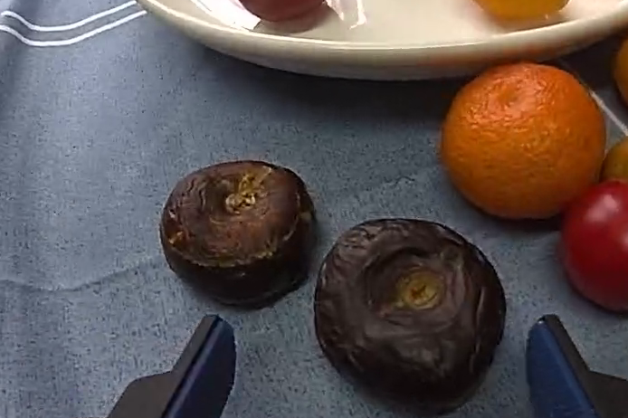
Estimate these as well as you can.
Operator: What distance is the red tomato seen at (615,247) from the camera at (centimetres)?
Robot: 11.6
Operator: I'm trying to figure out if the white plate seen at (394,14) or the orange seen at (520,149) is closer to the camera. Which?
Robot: orange
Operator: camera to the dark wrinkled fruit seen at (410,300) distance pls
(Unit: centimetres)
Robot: 11.7
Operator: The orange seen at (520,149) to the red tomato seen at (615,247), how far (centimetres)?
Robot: 3.2
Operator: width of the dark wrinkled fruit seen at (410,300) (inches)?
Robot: 1.7
